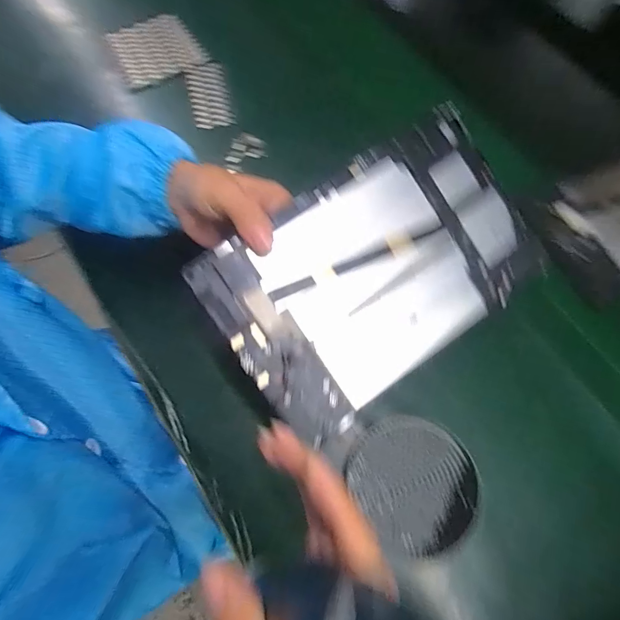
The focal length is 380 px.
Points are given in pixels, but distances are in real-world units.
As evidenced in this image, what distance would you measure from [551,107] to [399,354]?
1.666ft

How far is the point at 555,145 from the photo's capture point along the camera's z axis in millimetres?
587

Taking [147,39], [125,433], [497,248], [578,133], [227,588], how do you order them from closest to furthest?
[227,588] → [497,248] → [125,433] → [147,39] → [578,133]

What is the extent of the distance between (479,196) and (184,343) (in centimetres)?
29.3

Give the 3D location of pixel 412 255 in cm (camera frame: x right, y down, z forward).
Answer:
(7.5, -4.0, 28.2)

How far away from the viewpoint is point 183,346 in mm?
377

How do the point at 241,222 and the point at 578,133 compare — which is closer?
the point at 241,222

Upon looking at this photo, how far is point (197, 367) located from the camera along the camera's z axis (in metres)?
0.374

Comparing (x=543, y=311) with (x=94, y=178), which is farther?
(x=543, y=311)

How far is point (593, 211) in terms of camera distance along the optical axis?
42.5 centimetres

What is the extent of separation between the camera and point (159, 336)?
377mm

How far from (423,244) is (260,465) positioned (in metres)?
0.236

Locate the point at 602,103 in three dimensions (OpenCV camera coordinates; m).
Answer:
(0.401, -0.283, 0.530)

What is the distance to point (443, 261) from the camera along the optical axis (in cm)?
28.7

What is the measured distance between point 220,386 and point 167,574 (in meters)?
0.208

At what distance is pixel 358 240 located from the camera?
27.7cm

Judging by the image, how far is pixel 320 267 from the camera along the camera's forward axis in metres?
0.270

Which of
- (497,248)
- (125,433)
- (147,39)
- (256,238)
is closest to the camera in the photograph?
(256,238)

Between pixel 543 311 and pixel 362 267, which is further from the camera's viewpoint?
pixel 543 311

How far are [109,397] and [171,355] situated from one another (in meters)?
0.065

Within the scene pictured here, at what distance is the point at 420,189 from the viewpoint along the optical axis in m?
0.289

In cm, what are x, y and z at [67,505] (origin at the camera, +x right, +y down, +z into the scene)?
(-17.8, 14.4, 27.7)

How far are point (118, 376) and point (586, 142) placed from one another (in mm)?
692
